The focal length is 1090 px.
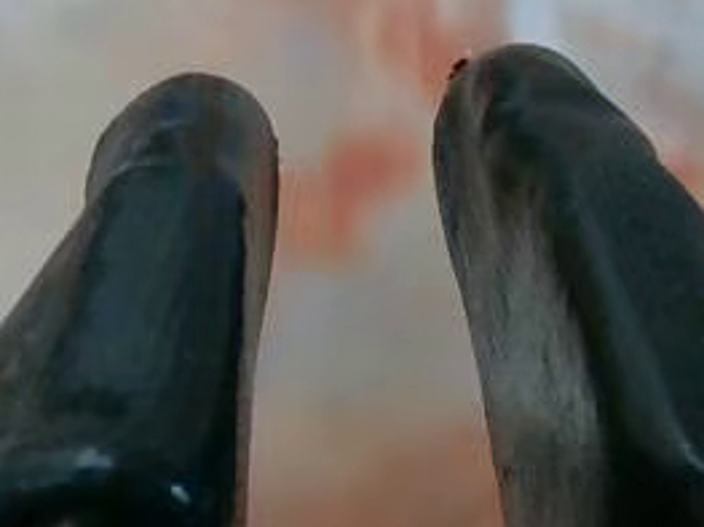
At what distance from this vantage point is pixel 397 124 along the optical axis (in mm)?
219

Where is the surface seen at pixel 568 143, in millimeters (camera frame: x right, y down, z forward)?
(15, -9, 78)

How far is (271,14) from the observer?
0.24 m

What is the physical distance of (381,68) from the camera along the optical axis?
0.23 meters

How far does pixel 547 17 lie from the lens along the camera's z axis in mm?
253

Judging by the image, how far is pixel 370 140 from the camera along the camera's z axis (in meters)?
0.21

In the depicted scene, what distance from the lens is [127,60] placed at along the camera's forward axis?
0.23m

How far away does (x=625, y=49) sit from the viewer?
0.25m

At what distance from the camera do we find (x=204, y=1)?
0.800 feet

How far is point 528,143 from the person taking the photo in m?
0.08

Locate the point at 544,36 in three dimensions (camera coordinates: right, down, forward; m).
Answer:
(0.044, -0.052, 0.247)

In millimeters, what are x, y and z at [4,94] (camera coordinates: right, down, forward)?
(-71, -34, 215)
